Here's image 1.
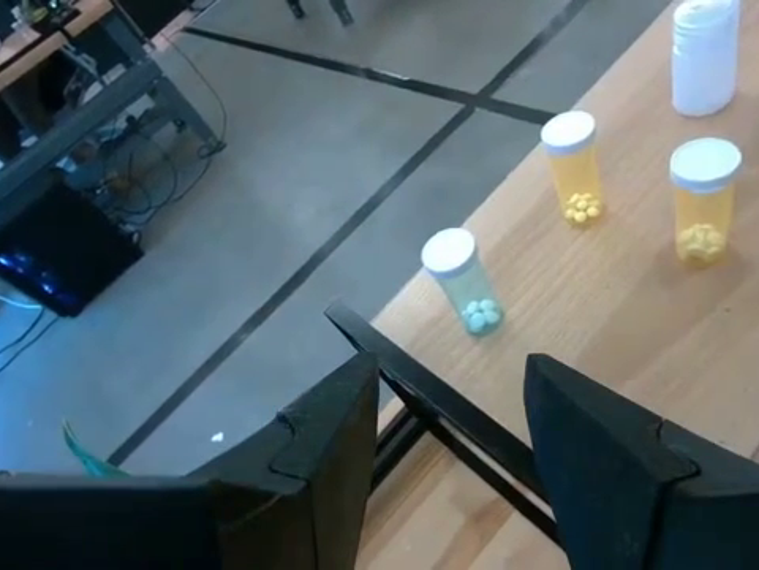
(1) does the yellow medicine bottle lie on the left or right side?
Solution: Right.
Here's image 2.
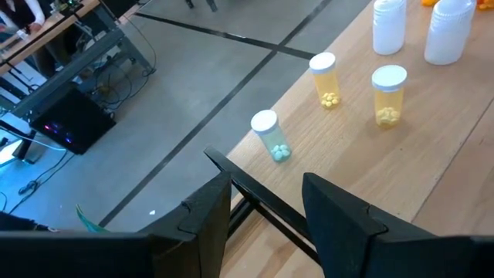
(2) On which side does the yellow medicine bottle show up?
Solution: Right.
